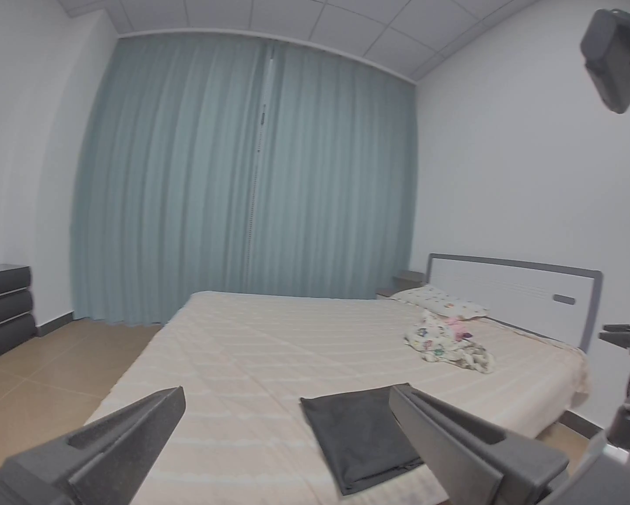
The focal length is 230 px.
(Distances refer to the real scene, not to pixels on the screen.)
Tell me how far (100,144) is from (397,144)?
2.899 metres

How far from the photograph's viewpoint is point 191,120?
1.670 meters

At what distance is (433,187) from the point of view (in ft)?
7.148

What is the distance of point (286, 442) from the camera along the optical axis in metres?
0.321

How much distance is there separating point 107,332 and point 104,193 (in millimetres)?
1192

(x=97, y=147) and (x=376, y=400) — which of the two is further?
(x=97, y=147)

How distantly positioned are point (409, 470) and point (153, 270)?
2.067 metres

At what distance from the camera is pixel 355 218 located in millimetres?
2186

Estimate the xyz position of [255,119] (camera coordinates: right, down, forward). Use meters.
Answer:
(-0.493, -1.187, 1.840)

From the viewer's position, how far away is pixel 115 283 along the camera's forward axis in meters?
1.513

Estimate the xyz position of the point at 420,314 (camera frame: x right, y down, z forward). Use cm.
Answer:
(73.8, 40.8, 147.3)

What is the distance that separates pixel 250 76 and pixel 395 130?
1.566m

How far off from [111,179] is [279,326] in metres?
1.926

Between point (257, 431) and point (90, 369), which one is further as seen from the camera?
point (90, 369)

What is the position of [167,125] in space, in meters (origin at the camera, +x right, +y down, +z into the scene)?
(-1.235, -1.147, 1.603)

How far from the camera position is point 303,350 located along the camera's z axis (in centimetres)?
74.2

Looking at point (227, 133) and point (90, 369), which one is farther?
point (227, 133)

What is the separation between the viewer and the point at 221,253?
1.807m

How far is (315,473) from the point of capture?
0.263 m

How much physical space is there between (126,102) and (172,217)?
1235mm

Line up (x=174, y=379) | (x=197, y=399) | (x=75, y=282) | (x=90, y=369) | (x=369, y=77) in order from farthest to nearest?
(x=369, y=77)
(x=75, y=282)
(x=90, y=369)
(x=174, y=379)
(x=197, y=399)

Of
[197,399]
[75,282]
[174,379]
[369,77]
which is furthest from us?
[369,77]

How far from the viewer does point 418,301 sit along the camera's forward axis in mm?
1695
